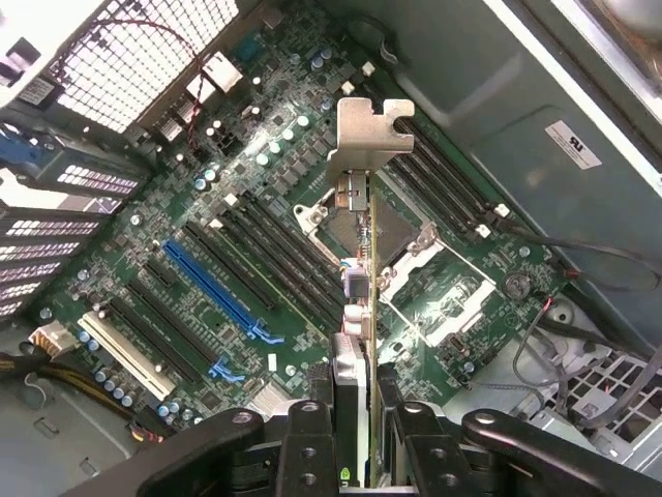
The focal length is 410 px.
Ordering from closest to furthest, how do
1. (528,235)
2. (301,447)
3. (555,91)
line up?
1. (301,447)
2. (555,91)
3. (528,235)

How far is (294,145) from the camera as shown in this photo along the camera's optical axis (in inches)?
12.04

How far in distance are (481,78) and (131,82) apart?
199 mm

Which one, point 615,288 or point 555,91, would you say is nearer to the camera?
point 555,91

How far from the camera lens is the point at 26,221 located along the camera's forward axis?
0.716ft

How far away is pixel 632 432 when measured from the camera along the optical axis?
0.260 m

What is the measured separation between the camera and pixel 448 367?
1.048 ft

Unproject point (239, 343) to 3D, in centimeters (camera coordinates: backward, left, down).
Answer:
(-31.4, 7.0, 6.9)

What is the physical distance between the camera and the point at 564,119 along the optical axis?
19.7cm

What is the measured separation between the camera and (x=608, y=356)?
1.041ft

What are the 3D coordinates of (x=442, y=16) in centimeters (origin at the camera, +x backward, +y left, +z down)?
(-20.8, -5.8, -12.3)

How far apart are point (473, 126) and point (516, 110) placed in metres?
0.052

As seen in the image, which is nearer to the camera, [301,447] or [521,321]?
[301,447]

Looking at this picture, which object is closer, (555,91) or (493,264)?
(555,91)

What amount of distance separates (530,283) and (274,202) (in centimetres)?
20.8

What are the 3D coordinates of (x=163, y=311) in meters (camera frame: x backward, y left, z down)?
(-0.308, 0.126, 0.044)

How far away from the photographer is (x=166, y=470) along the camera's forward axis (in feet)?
0.258

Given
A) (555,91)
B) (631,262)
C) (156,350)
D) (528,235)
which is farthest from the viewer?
(156,350)

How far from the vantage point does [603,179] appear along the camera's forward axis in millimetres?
207

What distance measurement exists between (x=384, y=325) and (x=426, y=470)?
23.8 centimetres

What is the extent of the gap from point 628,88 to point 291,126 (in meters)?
0.209

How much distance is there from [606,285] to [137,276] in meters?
0.347

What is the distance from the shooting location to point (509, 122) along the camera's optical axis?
23.7 cm
